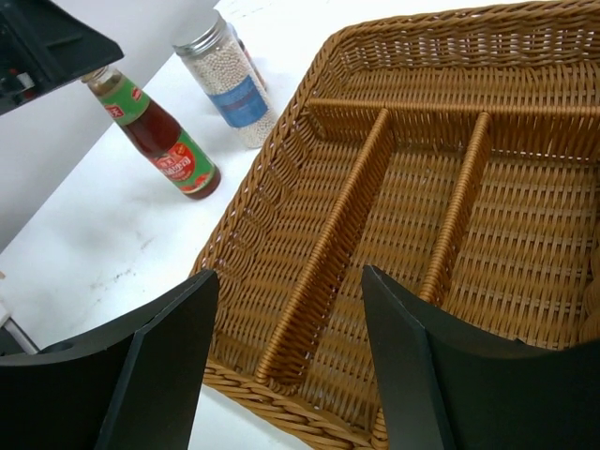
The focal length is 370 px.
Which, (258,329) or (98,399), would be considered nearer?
(98,399)

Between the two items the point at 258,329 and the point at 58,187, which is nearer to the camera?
the point at 258,329

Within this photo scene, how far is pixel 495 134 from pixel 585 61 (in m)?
0.122

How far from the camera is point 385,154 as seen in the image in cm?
34.8

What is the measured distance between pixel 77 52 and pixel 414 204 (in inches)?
11.69

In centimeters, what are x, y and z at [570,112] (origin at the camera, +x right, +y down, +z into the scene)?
(19.1, -8.2, 25.9)

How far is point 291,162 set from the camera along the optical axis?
38.4 centimetres

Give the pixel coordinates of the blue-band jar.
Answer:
[227, 86]

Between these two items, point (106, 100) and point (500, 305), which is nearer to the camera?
point (500, 305)

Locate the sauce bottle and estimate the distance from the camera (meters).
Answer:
(161, 142), 0.384 meters

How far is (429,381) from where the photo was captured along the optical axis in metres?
0.072

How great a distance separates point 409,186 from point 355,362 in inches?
6.48

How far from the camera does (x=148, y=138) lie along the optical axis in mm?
376

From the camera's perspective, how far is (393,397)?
10.2 cm

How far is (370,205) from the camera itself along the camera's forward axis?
1.119ft

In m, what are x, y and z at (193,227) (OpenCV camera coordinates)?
(-0.127, -0.001, 0.436)

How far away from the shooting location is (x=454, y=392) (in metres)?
0.060

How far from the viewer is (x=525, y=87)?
34.6cm
